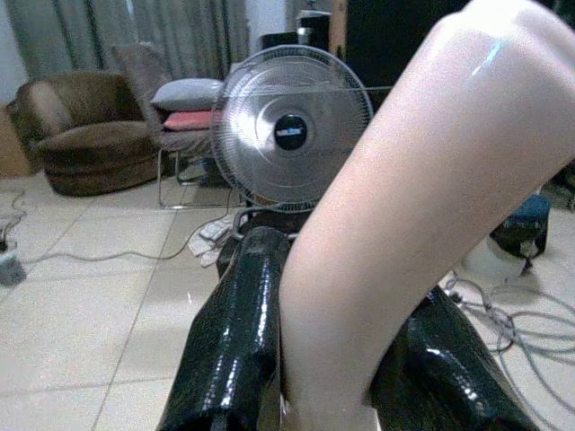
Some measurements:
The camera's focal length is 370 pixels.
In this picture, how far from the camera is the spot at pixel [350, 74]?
36.3 inches or so.

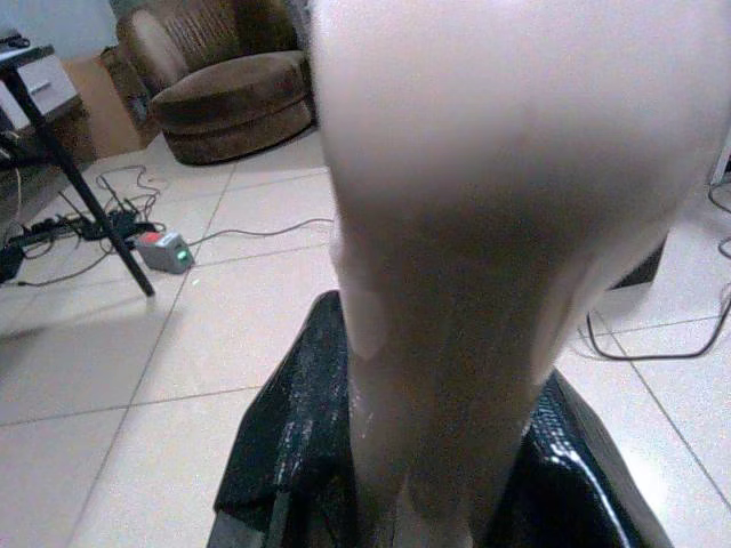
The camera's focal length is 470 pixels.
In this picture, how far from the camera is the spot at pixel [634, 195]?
2.0 inches or so.

